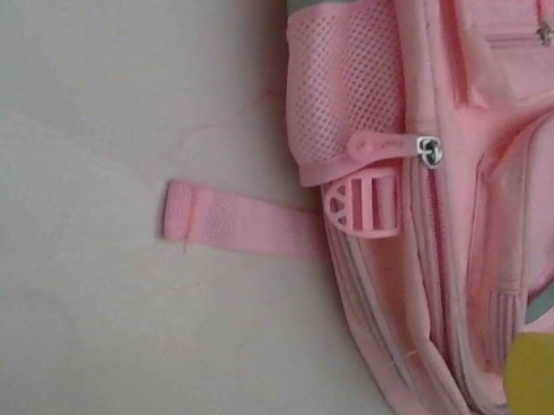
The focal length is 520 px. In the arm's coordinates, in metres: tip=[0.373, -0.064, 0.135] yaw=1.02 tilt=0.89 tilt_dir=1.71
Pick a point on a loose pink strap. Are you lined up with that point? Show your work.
Loose pink strap: pixel (236, 220)
Where the gripper would land, going straight down: (12, 289)
Offset right in the picture ≈ 0.104 m
Offset up in the picture ≈ 0.022 m
Picture right, in the arm's axes = (cos(yaw), sin(yaw)) = (cos(1.02), sin(1.02)) = (0.523, 0.852)
Picture up, in the arm's axes = (-sin(yaw), cos(yaw)) = (-0.852, 0.523)
Move = offset right · picture right + offset up · picture up = 0.104 · (0.523, 0.852) + 0.022 · (-0.852, 0.523) = (0.036, 0.100) m
New position = tip + move = (0.373, -0.064) + (0.036, 0.100) = (0.409, 0.036) m
Length of the move = √(0.036² + 0.100²) = 0.106 m
Lined up (within 0.02 m)? 0.106 ≥ 0.02, so no
